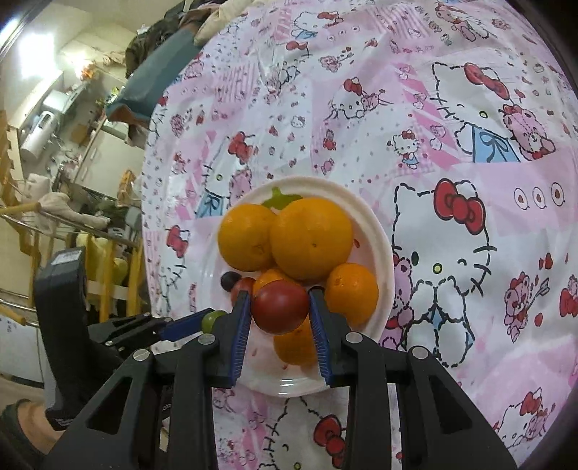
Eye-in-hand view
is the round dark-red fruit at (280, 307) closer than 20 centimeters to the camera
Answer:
Yes
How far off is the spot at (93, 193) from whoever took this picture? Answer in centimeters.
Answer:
163.0 centimeters
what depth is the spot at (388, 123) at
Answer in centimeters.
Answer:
16.9 centimeters
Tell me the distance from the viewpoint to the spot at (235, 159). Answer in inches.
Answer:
11.1 inches
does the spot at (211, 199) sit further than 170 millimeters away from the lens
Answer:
Yes
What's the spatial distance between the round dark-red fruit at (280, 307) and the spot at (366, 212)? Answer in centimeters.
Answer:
9.6 centimeters
